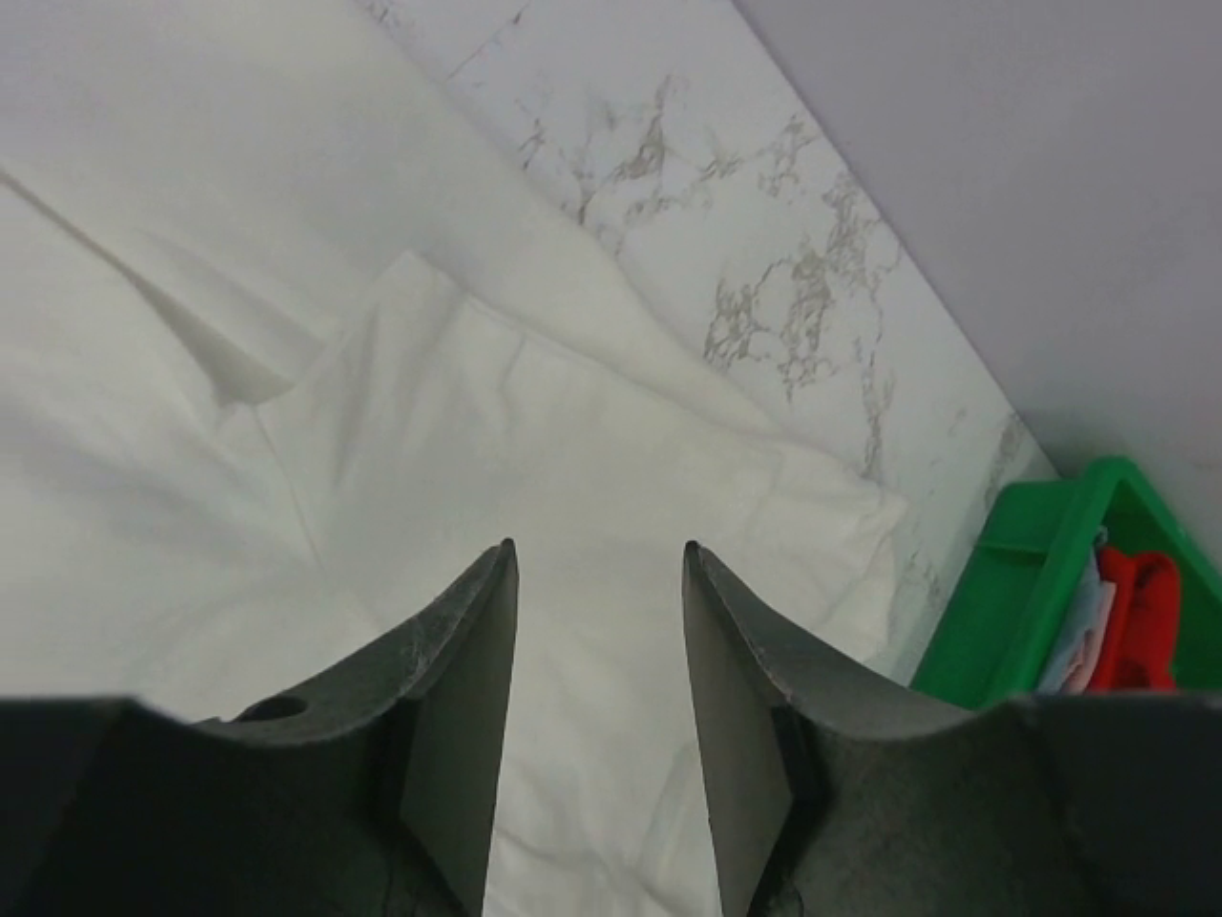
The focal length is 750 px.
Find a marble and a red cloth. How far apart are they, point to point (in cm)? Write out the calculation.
Marble: pixel (646, 113), depth ~ 30.5 cm
Red cloth: pixel (1142, 625), depth ~ 33.3 cm
Offset in the image plane ~ 31.3 cm
Depth offset = 33.3 - 30.5 = 2.8 cm
Straight-line distance = sqrt(offset in the image plane**2 + depth offset**2) = sqrt(31.3**2 + 2.8**2) = 31.4 cm
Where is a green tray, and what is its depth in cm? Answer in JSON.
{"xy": [986, 654], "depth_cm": 35.4}
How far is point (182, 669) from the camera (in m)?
0.231
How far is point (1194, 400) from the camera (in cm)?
34.1
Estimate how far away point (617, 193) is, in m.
0.300
